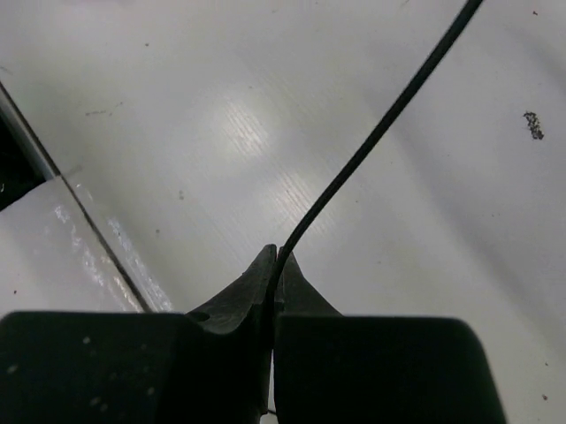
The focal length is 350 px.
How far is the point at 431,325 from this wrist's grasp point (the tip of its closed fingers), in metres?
0.118

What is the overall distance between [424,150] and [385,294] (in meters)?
0.138

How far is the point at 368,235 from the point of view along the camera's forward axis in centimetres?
31.4

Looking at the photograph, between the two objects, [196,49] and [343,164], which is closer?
[343,164]

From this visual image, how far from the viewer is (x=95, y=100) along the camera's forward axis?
353mm

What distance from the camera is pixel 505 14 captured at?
0.342m

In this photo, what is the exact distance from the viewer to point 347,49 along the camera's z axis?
34.6 centimetres

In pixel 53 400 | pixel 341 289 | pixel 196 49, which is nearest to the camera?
pixel 53 400

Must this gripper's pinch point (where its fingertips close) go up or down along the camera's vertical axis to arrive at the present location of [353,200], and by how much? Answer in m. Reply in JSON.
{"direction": "up", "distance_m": 0.028}

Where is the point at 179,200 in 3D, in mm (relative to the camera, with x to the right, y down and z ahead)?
(-105, -8, 330)

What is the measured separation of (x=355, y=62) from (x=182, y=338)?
355 mm

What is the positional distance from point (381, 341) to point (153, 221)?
327 millimetres

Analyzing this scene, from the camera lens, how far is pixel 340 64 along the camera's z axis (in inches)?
13.52

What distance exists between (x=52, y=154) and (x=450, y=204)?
0.390 m

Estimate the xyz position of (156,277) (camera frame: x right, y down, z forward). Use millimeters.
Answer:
(-124, 63, 319)

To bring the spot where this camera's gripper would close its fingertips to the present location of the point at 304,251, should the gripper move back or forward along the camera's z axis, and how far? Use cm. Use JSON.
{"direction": "forward", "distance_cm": 16.6}

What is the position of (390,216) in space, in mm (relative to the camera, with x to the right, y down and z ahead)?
(91, 7, 316)

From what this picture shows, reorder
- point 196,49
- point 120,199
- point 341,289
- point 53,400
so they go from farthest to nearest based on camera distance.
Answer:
point 196,49 > point 120,199 > point 341,289 > point 53,400

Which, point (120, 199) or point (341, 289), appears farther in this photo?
point (120, 199)

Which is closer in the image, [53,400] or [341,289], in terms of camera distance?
[53,400]

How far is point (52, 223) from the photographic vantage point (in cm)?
32.8

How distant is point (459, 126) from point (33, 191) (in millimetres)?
416

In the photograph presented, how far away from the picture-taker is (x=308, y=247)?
0.316 m

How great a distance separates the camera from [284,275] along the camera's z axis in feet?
0.348

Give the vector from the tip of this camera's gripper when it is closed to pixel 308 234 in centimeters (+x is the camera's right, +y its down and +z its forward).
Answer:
(2.2, 0.4, 16.9)

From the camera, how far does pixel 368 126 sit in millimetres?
331

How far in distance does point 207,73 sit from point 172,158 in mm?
94
